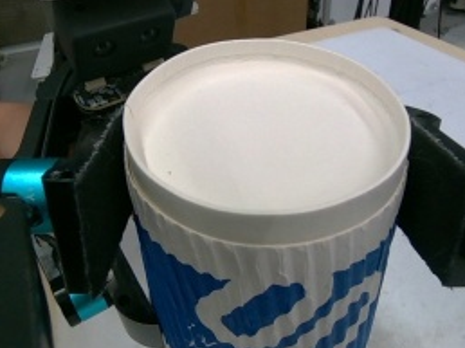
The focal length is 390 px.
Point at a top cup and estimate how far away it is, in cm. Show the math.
Pixel: (269, 130)
Opposite edges: (127, 142), (408, 142)
Size in pixels = 408 − 127 = 281 px
Physical size ≈ 5.6 cm
Depth = focal length × physical size ÷ size in pixels = 390 × 5.6 ÷ 281 = 7.8 cm
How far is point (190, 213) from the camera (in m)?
0.067
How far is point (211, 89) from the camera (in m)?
0.094
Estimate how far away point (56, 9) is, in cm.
14.5
